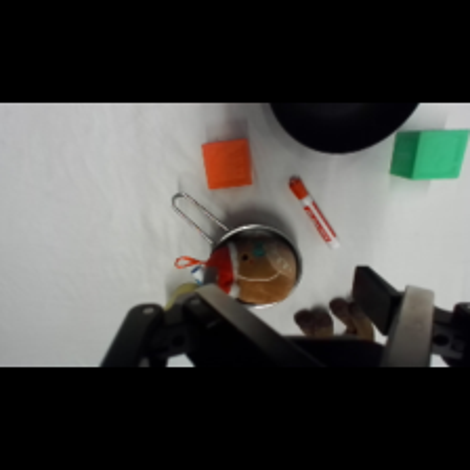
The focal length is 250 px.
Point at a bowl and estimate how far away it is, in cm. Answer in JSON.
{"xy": [340, 124], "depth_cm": 32.4}
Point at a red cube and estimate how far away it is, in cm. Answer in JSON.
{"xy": [227, 164], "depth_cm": 30.9}
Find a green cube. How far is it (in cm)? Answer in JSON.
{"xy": [429, 154], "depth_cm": 28.7}
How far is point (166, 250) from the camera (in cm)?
40.2
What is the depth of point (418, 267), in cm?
40.3
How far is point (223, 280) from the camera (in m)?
0.314
